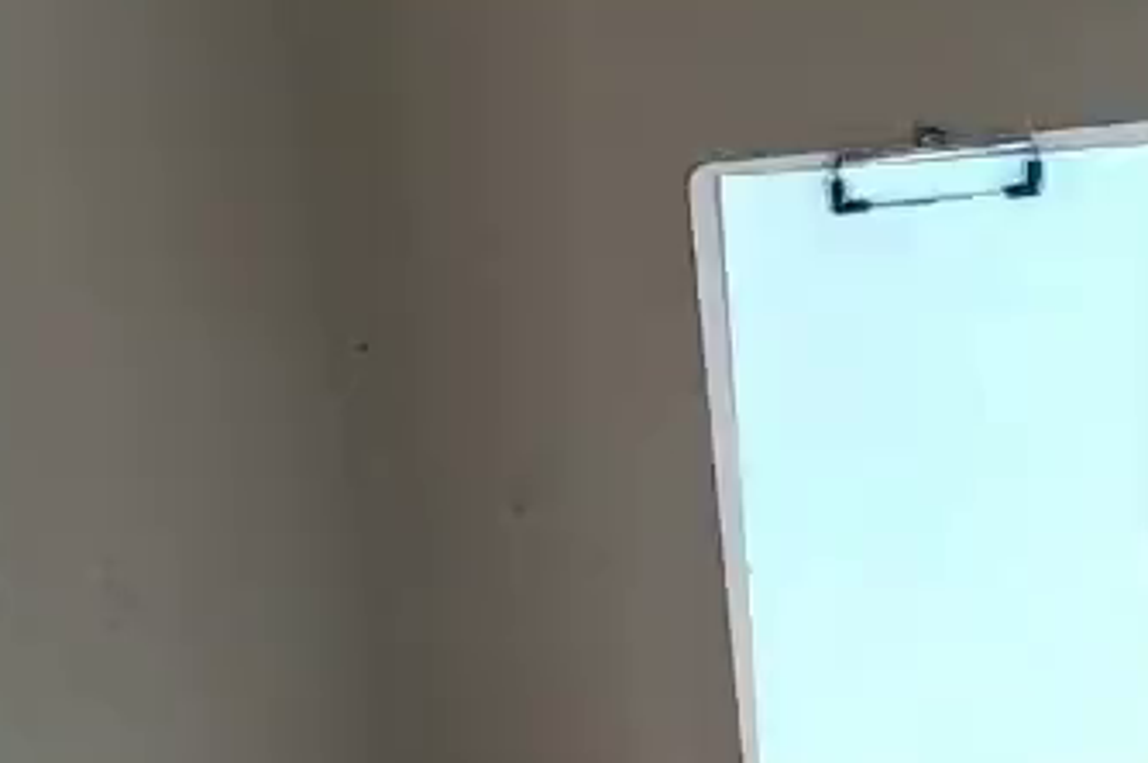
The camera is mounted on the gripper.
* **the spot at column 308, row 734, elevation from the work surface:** 0.000 m.
